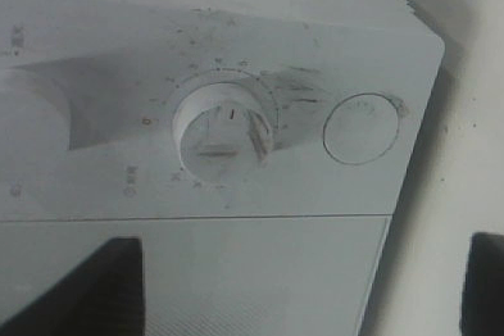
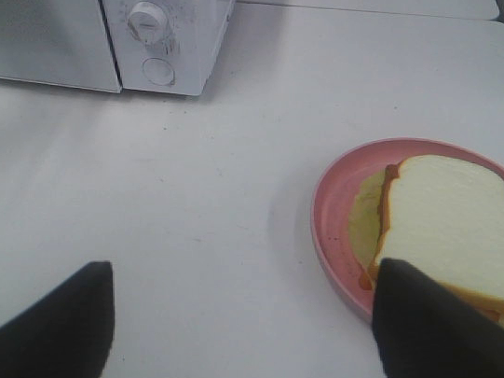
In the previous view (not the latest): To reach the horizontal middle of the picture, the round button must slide left.
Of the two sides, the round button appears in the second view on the left.
